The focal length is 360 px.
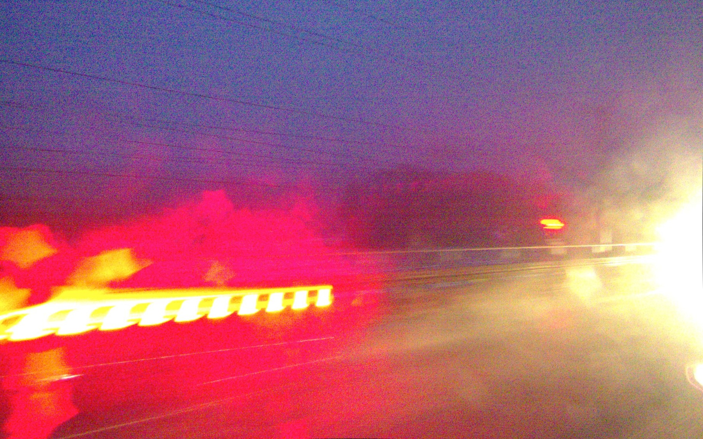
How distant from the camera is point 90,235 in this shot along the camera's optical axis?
1.74m

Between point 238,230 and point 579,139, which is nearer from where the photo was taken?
point 238,230

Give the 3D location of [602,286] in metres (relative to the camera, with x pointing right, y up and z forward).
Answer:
(6.74, -1.69, 9.78)

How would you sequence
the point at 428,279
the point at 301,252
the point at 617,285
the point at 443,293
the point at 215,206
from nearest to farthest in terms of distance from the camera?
1. the point at 215,206
2. the point at 301,252
3. the point at 428,279
4. the point at 443,293
5. the point at 617,285

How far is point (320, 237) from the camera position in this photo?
2683 millimetres

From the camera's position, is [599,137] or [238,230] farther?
[599,137]

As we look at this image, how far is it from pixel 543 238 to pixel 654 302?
5443mm

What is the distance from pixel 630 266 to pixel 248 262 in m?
15.6

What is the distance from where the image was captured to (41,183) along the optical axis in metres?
1.74

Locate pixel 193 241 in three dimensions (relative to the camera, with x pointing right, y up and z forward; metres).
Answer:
(-1.10, -0.13, 2.47)

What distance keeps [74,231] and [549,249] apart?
1360 cm

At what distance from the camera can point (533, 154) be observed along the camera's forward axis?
17586mm

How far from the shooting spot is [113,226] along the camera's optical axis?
1.83 m

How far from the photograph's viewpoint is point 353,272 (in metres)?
2.71

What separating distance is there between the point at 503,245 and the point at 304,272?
9.55 meters

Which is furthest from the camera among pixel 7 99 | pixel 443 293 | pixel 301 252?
pixel 443 293

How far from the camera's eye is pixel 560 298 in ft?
28.2

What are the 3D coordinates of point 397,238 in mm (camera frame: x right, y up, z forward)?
(9229, -3328, 77084)

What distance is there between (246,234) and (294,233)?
34 centimetres

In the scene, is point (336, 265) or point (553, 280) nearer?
point (336, 265)

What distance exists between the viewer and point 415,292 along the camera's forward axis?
8183 mm

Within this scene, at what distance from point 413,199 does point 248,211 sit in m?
22.4

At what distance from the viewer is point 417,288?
26.9ft
